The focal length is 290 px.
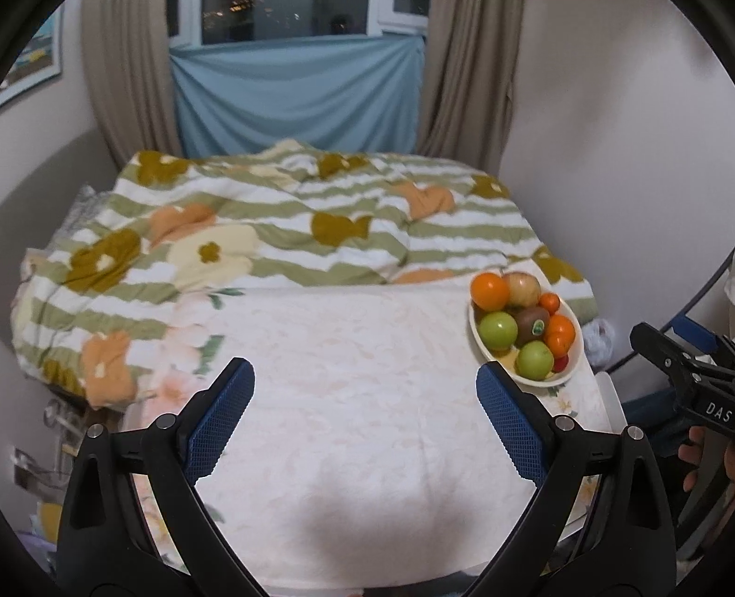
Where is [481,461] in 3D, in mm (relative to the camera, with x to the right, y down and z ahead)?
(130, 191, 277)

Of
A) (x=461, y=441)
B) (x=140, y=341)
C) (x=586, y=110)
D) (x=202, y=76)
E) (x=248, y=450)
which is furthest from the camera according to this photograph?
(x=202, y=76)

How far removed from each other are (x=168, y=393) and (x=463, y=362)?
39.8 centimetres

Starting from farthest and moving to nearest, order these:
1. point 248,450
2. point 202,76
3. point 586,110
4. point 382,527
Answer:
1. point 202,76
2. point 586,110
3. point 248,450
4. point 382,527

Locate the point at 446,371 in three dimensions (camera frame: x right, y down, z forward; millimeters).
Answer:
(102, 95, 356)

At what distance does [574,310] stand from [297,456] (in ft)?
2.21

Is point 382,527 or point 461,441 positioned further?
point 461,441

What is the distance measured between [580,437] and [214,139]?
1.72 metres

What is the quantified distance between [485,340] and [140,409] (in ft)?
1.51

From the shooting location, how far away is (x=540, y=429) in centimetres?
6.7

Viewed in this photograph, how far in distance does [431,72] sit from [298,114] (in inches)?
27.61

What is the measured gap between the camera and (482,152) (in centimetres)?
132.5

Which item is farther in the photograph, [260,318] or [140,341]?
[140,341]

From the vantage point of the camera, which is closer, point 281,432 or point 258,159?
point 281,432

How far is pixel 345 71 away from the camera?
108.6 cm

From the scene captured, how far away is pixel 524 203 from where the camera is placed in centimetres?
113.4

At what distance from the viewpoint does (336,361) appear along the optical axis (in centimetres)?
35.9

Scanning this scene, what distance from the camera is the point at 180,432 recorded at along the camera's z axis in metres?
0.06

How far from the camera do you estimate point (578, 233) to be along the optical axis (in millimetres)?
822

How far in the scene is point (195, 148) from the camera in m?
1.23

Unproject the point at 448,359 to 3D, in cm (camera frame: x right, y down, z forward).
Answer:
(10.7, 8.2, 36.8)

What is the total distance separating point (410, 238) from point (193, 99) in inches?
52.97

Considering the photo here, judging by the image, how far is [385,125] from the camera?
1.34 meters
